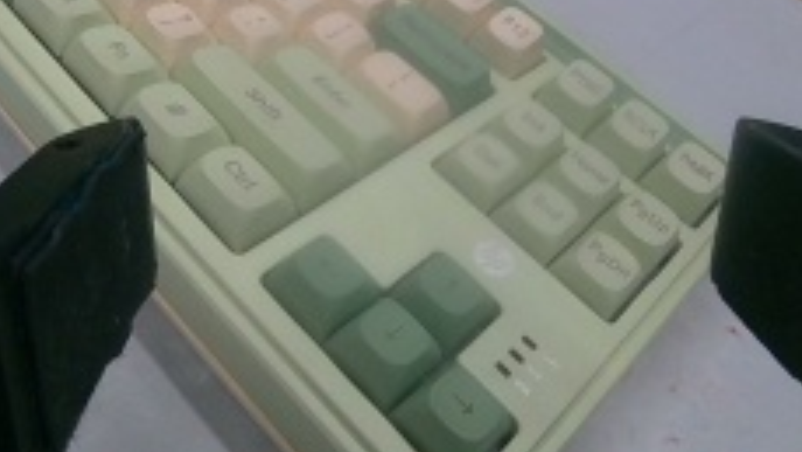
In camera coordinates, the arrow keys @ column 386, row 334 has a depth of 15 cm.
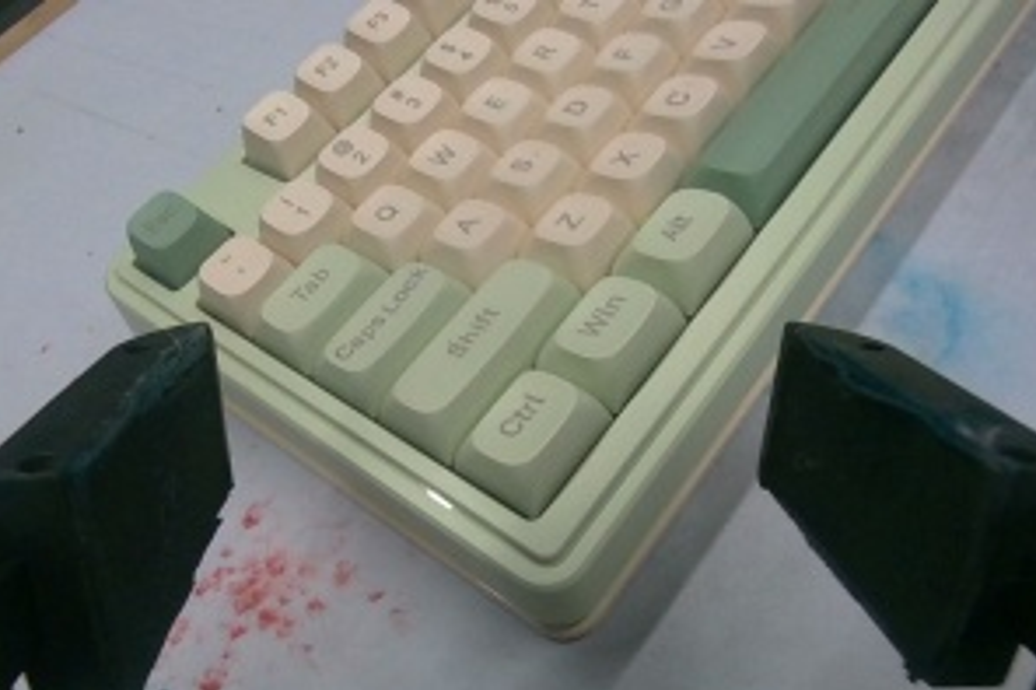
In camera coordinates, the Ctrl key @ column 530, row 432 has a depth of 12 cm.
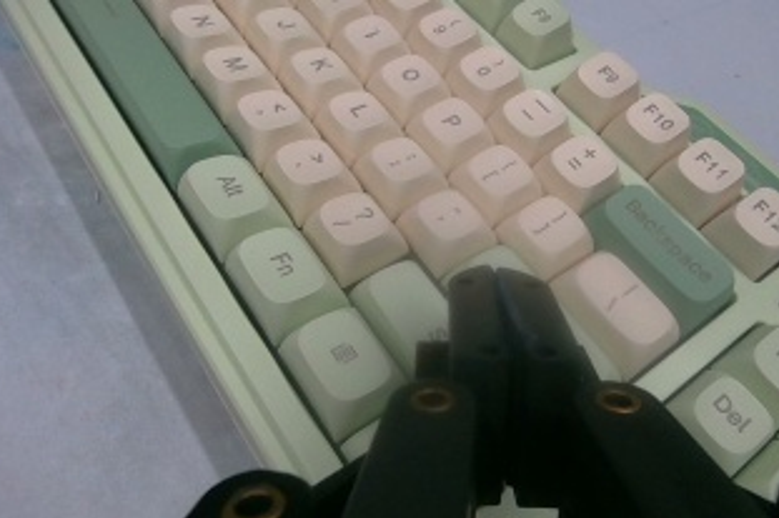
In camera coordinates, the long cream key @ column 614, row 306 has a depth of 12 cm.
